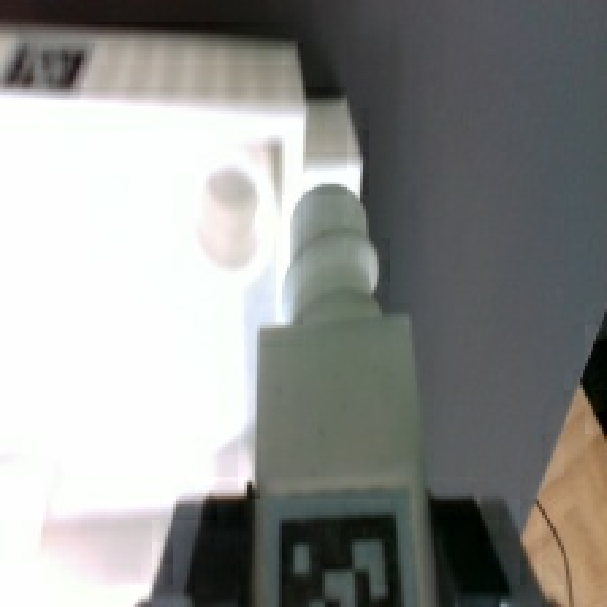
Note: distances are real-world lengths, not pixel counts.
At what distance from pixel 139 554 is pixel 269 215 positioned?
0.498 ft

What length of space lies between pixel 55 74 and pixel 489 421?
0.772 ft

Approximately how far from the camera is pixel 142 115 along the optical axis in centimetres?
12.9

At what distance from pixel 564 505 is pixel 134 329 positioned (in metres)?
2.110

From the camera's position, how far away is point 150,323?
0.645ft

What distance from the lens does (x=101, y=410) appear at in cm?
21.3

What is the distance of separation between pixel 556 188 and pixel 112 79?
187 mm

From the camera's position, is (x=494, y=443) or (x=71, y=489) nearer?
(x=71, y=489)

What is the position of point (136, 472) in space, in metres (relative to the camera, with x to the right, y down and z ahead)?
(-0.093, 0.053, 0.232)

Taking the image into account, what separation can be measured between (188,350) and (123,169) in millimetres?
59

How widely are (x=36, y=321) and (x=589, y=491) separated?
7.169 ft

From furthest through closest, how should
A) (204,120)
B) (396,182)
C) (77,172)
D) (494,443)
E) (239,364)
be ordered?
(494,443) → (239,364) → (396,182) → (77,172) → (204,120)

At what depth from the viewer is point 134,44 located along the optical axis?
0.482 ft

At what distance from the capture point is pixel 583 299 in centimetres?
22.7

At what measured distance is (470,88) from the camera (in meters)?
0.173

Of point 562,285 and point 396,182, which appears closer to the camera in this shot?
point 396,182

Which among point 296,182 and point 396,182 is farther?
point 396,182

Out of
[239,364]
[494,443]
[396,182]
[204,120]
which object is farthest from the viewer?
[494,443]

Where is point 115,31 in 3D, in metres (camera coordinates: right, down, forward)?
(-0.067, -0.052, 0.149)

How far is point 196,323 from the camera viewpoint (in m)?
0.200

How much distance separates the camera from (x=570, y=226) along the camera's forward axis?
20.7 cm

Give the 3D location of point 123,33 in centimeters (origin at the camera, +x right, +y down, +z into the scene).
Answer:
(-6.4, -5.2, 15.0)

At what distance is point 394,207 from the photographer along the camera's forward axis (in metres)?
0.191
